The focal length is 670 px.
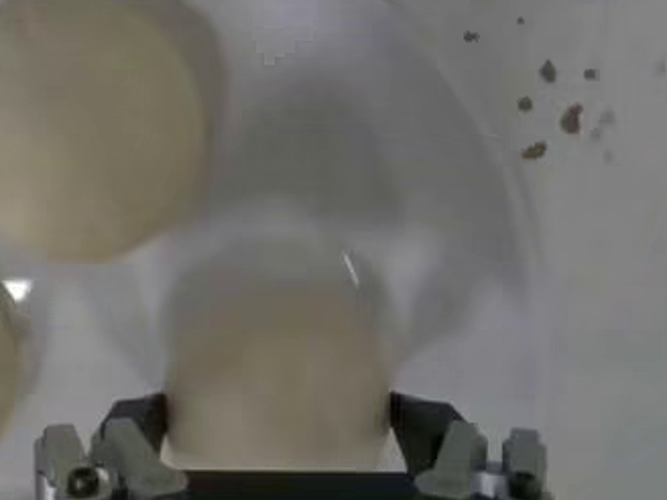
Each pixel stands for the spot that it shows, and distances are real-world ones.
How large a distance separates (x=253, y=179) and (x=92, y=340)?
78 millimetres

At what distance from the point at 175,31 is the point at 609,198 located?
169mm

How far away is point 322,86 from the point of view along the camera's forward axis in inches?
8.88

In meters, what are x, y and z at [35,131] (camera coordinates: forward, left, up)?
(0.193, 0.091, 0.036)

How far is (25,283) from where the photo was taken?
0.211 m

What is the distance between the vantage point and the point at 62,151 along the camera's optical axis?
0.196 meters

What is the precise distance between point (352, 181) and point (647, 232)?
0.118 m

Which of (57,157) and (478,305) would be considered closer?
(57,157)

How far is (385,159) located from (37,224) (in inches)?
4.65

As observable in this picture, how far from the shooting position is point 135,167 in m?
0.204

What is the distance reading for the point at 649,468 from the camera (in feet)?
0.935

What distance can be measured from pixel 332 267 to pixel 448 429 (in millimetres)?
70

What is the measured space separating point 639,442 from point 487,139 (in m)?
0.139

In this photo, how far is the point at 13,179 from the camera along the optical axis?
195 millimetres

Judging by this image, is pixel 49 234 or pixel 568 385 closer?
pixel 49 234

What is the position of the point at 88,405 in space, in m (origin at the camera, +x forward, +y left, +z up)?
(0.239, 0.092, -0.058)

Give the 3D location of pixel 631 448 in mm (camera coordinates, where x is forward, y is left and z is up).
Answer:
(281, -117, -79)

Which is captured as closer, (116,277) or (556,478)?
(116,277)

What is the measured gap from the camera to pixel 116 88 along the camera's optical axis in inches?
7.83

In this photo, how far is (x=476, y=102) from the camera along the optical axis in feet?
0.793

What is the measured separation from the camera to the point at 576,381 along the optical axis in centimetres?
27.0
